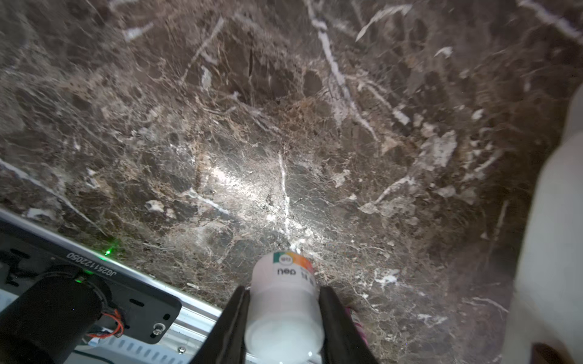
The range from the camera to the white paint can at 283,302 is 7 centimeters.
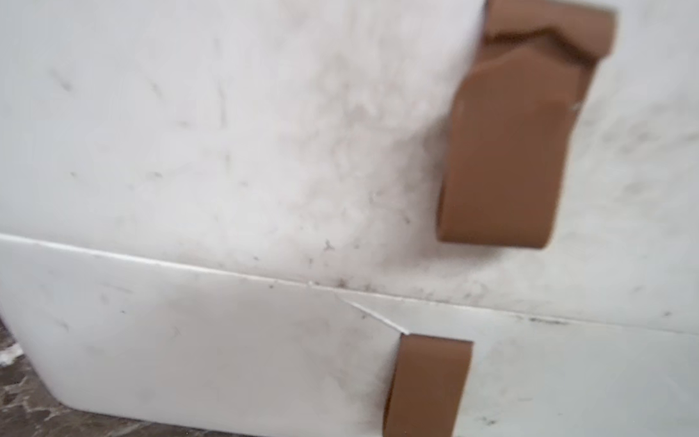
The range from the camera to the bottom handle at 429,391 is 11 centimeters.
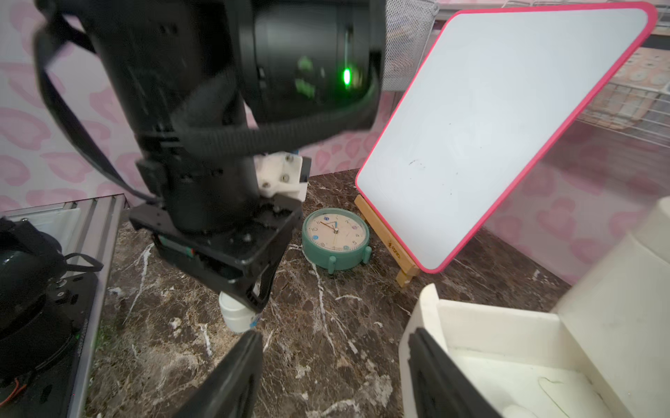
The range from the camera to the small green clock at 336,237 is 42 centimeters.
